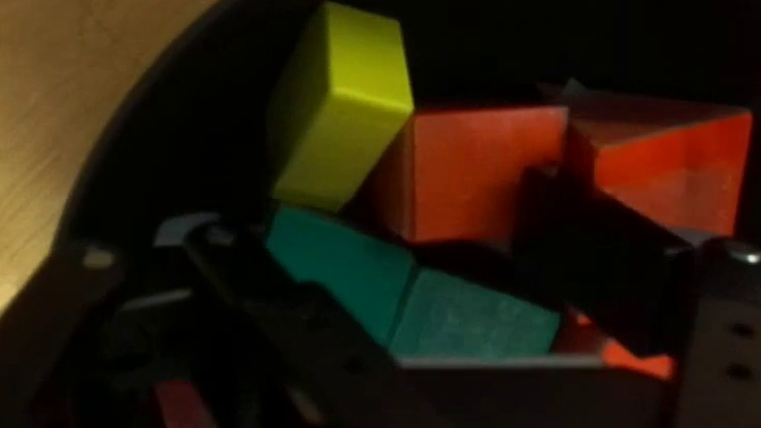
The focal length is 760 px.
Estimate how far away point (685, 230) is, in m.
0.151
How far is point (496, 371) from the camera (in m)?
0.094
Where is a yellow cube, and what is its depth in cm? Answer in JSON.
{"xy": [343, 99], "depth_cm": 13.8}
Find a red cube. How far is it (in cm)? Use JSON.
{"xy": [483, 171], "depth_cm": 15.5}
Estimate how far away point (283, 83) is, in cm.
16.8
